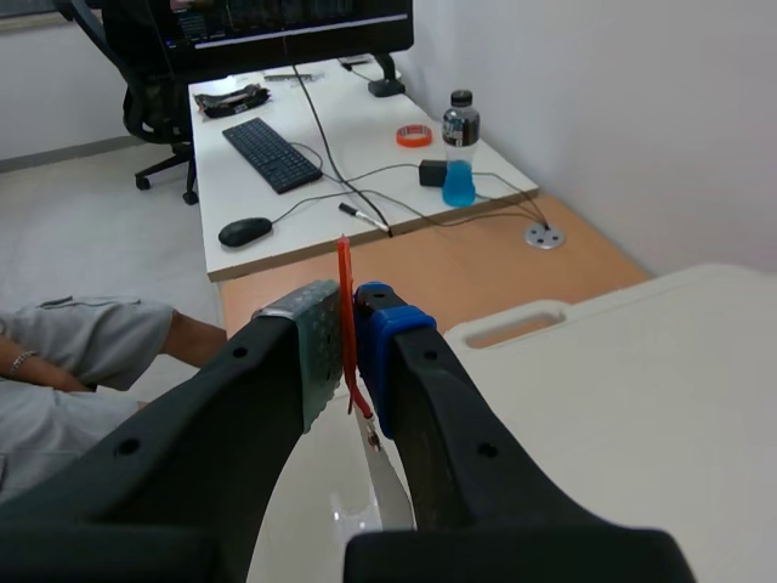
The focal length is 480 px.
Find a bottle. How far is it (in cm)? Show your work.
Pixel: (463, 118)
Endpoints: (461, 90), (461, 205)
Size in the image = 205 - 90 = 115 px
Real size ≈ 22.1 cm
Depth = focal length × real size / size in the image = 480 × 22.1 / 115 = 92.2 cm
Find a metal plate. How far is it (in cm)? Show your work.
Pixel: (540, 237)
Endpoints: (524, 233), (564, 240)
Size in the image = √((564 - 524)² + (240 - 233)²) = 41 px
Real size ≈ 7.2 cm
Depth = focal length × real size / size in the image = 480 × 7.2 / 41 = 84.3 cm
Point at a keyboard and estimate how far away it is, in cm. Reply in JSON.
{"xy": [268, 152], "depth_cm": 115.0}
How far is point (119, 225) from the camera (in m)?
2.233
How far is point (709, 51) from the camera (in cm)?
60.1
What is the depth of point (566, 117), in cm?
88.7
